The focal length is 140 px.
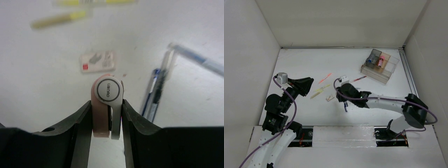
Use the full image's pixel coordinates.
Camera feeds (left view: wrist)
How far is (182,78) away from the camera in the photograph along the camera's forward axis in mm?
207

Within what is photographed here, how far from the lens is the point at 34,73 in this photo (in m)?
0.255

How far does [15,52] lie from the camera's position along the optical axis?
0.263m

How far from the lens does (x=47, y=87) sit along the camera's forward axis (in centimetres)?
25.0

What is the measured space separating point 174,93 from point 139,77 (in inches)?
2.31

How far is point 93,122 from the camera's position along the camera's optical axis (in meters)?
0.126

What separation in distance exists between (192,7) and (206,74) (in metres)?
0.102

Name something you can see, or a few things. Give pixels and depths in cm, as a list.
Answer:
- blue pen [148, 93]: 21.5 cm

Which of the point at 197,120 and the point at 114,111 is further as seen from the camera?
the point at 197,120

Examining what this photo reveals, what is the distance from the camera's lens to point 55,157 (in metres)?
0.057

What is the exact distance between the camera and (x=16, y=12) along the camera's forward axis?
26.1 cm

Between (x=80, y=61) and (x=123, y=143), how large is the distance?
6.05 inches

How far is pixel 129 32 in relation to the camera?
22.2 centimetres

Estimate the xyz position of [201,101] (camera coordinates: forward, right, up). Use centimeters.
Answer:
(20.2, 13.1, -2.5)

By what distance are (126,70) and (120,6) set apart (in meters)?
0.105

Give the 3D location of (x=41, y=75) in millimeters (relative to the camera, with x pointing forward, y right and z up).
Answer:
(252, -131, 18)

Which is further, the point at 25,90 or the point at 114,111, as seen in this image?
the point at 25,90

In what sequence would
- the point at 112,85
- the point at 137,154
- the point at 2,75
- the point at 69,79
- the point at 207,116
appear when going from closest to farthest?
1. the point at 137,154
2. the point at 112,85
3. the point at 207,116
4. the point at 69,79
5. the point at 2,75
